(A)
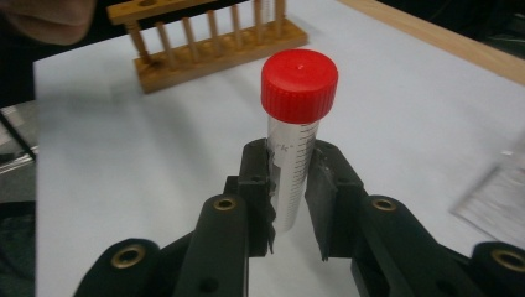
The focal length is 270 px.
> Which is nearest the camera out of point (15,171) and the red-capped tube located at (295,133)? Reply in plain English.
The red-capped tube located at (295,133), by the look of it.
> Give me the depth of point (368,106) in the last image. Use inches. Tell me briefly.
11.8 in from the camera.
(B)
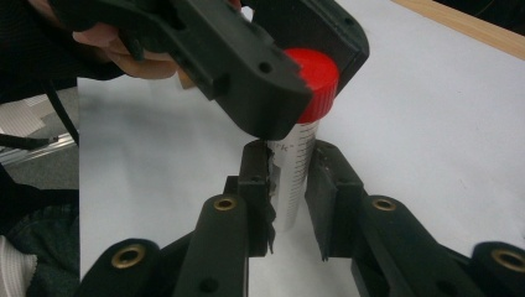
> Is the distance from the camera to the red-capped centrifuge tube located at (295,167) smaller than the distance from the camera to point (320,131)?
yes
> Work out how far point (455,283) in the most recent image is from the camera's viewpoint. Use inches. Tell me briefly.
Looks like 1.8 in.
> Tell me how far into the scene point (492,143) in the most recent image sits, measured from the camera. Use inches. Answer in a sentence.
Point (492,143) in the most recent image sits about 9.6 in away.
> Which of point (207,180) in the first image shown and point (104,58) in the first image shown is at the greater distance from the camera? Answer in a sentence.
That's point (104,58) in the first image shown.
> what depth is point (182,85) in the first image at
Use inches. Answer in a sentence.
Point (182,85) in the first image sits about 13.6 in away.
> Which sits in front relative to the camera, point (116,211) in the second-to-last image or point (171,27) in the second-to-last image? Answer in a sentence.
That would be point (116,211) in the second-to-last image.
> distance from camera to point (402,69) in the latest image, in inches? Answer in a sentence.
It's roughly 12.8 in from the lens.
